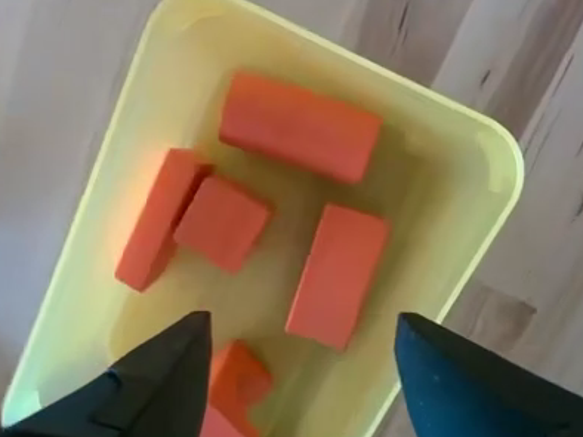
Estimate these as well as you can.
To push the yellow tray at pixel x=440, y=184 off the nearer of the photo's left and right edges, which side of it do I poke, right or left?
Left
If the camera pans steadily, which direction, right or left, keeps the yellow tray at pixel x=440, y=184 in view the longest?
Right
